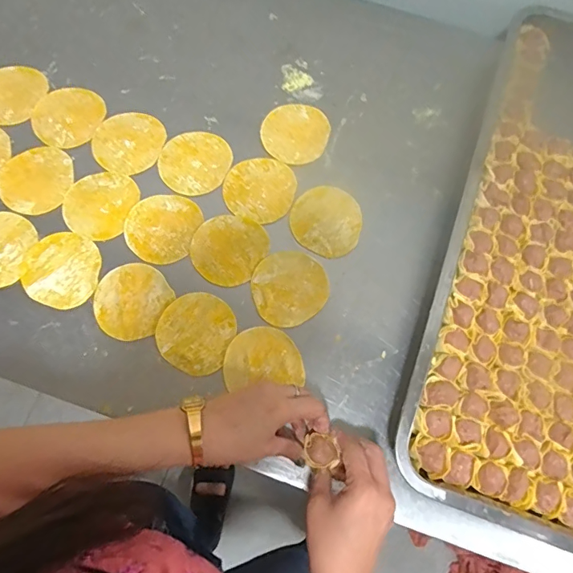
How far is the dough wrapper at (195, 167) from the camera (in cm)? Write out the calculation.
Endpoints: (157, 164), (232, 164)
True size ≈ 8.9 cm
Apparent size = 232 − 157 = 75 px
Focal length ≈ 450 px
Depth = focal length × true size ÷ apparent size = 450 × 8.9 ÷ 75 = 53.4 cm
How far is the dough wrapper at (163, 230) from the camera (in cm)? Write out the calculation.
Endpoints: (125, 220), (204, 220)
True size ≈ 8.8 cm
Apparent size = 204 − 125 = 79 px
Depth = focal length × true size ÷ apparent size = 450 × 8.8 ÷ 79 = 50.1 cm
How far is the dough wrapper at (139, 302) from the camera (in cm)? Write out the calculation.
Endpoints: (92, 298), (175, 298)
True size ≈ 8.8 cm
Apparent size = 175 − 92 = 83 px
Depth = focal length × true size ÷ apparent size = 450 × 8.8 ÷ 83 = 47.7 cm
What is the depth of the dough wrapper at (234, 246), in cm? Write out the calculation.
Endpoints: (189, 250), (269, 250)
True size ≈ 8.8 cm
Apparent size = 269 − 189 = 80 px
Depth = focal length × true size ÷ apparent size = 450 × 8.8 ÷ 80 = 49.5 cm
